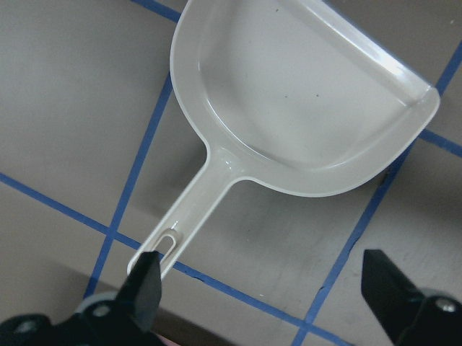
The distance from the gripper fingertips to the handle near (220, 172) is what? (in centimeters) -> Approximately 16.7 cm.
